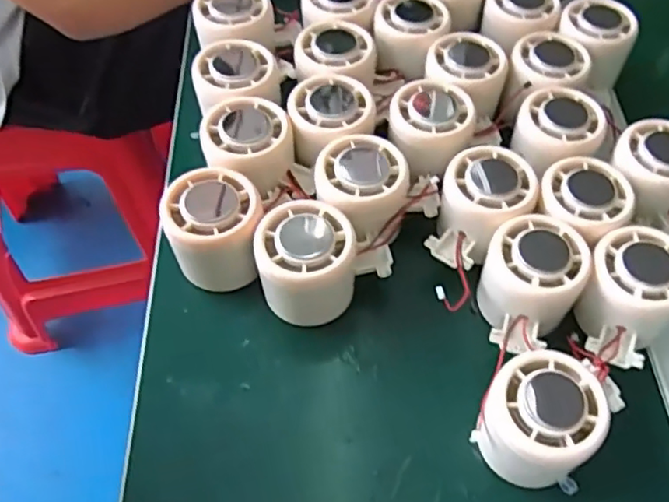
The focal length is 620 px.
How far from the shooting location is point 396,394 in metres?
0.346

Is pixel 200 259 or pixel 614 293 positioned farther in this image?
pixel 200 259

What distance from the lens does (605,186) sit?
0.363m

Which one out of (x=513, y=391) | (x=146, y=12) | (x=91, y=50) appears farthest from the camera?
(x=91, y=50)

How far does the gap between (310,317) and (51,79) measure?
1.665 ft

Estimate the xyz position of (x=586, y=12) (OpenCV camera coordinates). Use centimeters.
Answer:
(18.6, -17.5, 45.0)

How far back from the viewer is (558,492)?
30.9 cm

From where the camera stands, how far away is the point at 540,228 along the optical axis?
341 millimetres

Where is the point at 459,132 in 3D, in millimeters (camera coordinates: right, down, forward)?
(78, -73, 385)

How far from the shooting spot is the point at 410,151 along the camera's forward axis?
0.393m

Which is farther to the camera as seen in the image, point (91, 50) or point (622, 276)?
point (91, 50)

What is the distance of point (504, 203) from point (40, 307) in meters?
0.940

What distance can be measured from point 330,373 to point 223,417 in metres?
0.063

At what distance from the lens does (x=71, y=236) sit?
1335mm

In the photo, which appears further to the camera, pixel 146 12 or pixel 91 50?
pixel 91 50

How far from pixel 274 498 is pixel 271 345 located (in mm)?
86

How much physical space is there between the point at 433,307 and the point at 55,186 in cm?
118.7

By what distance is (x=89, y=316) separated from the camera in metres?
1.182

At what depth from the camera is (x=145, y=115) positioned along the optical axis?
2.444 ft

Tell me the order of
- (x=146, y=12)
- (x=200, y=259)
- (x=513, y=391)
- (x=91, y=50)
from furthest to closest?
(x=91, y=50)
(x=146, y=12)
(x=200, y=259)
(x=513, y=391)

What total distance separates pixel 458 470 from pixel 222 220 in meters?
0.185

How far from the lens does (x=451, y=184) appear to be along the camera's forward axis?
365 millimetres

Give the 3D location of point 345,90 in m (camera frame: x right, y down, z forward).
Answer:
(0.008, -0.103, 0.407)
